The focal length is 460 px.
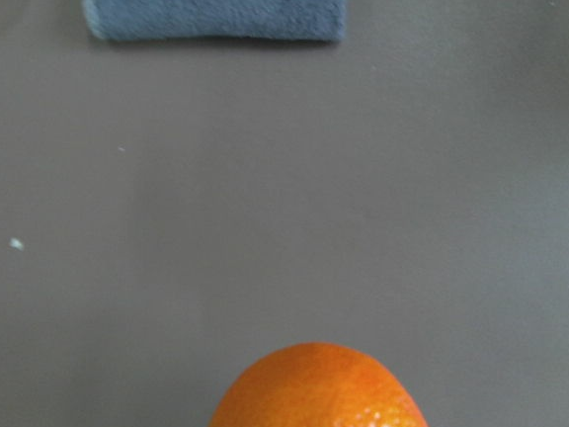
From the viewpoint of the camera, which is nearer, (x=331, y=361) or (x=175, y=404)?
(x=331, y=361)

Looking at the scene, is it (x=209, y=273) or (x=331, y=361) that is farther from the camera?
(x=209, y=273)

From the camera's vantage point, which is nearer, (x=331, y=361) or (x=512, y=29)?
(x=331, y=361)

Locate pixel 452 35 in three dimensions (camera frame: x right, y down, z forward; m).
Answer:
(0.081, -0.086, 0.219)

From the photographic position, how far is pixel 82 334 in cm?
22.5

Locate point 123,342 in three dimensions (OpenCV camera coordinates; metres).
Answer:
(-0.079, 0.063, 0.224)

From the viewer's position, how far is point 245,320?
0.725 ft

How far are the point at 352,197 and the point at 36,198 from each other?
15.9 cm

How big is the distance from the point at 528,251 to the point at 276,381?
0.483 feet

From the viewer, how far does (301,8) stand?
21.8 cm

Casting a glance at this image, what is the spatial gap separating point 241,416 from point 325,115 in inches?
5.71

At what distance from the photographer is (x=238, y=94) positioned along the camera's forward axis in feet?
0.737

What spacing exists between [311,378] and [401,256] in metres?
0.107

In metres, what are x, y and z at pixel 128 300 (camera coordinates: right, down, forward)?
(-0.077, 0.043, 0.225)

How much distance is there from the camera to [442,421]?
8.38 inches

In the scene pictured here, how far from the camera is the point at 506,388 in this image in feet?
0.696

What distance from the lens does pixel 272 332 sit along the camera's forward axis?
0.722 feet

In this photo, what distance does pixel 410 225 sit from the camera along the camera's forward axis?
0.714 ft

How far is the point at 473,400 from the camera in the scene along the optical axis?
0.213m

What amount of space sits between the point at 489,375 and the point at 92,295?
0.632 ft

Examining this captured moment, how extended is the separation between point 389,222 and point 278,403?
0.391ft
